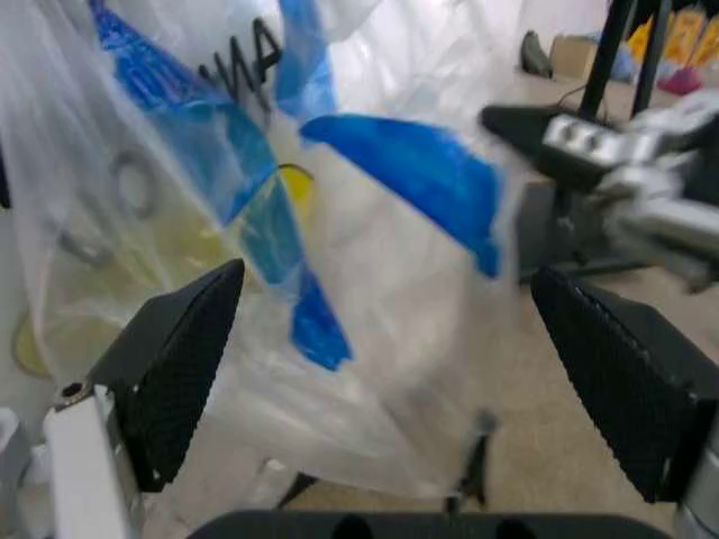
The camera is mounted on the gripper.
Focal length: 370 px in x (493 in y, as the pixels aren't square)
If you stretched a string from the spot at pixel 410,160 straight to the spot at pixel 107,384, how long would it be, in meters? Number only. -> 0.162
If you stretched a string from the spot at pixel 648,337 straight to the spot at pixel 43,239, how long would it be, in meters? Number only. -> 0.281
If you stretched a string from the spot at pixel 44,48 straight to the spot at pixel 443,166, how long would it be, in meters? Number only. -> 0.217
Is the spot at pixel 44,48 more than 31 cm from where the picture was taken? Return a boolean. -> False
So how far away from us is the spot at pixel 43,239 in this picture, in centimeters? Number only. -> 21.1
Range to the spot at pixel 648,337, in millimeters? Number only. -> 86
